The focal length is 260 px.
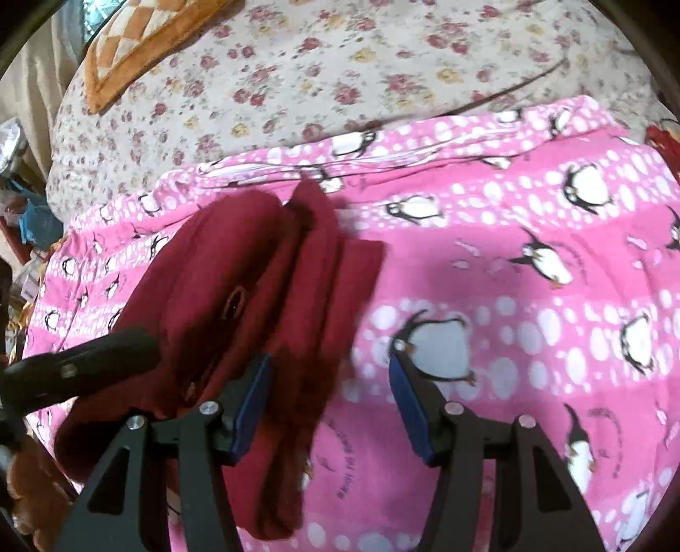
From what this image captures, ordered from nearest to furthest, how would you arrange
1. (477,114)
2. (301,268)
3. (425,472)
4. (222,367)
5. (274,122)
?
(425,472) < (222,367) < (301,268) < (477,114) < (274,122)

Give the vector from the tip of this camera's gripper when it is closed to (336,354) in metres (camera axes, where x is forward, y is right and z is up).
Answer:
(0.024, 0.004, -0.002)

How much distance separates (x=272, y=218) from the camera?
164mm

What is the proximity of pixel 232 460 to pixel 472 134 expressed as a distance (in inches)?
11.96

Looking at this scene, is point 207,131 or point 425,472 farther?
point 207,131

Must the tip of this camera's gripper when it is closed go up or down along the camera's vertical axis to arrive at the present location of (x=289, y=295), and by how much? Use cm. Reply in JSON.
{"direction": "up", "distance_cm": 3.3}

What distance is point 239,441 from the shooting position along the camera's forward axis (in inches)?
2.62

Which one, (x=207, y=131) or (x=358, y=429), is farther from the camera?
(x=207, y=131)

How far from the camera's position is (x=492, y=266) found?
0.157 metres

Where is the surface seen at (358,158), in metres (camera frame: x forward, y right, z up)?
(0.251, 0.031, 0.140)

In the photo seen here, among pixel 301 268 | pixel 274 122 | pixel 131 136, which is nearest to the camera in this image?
pixel 301 268

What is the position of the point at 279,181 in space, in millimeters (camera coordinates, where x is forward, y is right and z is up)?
(284, -57, 128)

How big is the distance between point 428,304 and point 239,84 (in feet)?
1.171

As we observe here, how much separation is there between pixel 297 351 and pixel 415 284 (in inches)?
3.54

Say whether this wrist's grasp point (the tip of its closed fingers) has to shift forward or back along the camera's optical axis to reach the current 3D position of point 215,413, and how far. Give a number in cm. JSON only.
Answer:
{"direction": "back", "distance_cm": 5.8}

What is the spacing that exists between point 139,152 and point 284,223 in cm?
39.5

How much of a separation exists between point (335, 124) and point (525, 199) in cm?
20.7

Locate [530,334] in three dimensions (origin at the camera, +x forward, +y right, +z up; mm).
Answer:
(120, 120, -26)

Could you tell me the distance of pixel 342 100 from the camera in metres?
0.234

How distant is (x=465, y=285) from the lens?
15.6 centimetres

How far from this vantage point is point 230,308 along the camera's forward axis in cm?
14.1

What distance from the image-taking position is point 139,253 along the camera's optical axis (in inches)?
14.79

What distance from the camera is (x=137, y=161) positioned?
33.4cm

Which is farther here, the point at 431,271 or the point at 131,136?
the point at 131,136

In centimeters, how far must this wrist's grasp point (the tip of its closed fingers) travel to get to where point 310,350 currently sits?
1.8

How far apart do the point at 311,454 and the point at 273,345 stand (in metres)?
0.068

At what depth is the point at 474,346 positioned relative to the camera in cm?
12.9
